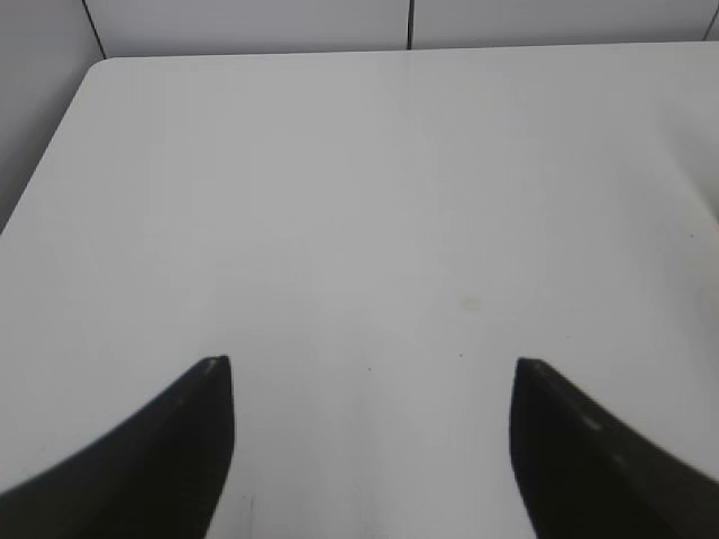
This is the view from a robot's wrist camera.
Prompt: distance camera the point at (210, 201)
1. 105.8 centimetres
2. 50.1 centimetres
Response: 2. 50.1 centimetres

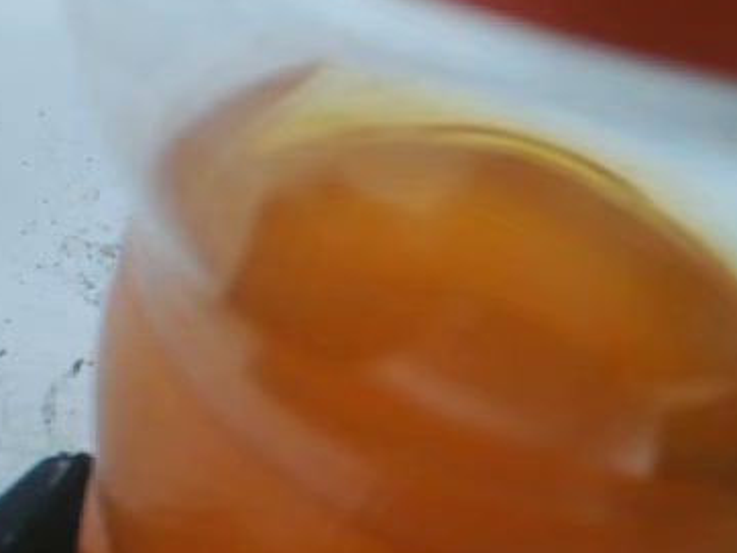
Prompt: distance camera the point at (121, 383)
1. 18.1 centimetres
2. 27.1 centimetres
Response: 1. 18.1 centimetres

